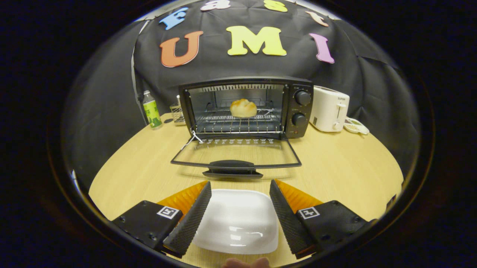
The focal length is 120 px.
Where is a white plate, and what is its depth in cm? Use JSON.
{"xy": [242, 215], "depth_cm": 14.9}
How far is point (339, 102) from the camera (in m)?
0.29
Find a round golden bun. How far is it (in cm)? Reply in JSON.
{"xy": [242, 107], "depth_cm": 31.3}
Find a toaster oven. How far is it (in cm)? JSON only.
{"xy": [236, 145], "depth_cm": 32.5}
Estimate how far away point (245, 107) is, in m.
0.31
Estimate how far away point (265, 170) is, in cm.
24.1
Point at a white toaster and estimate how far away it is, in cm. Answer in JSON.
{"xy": [330, 99], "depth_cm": 29.1}
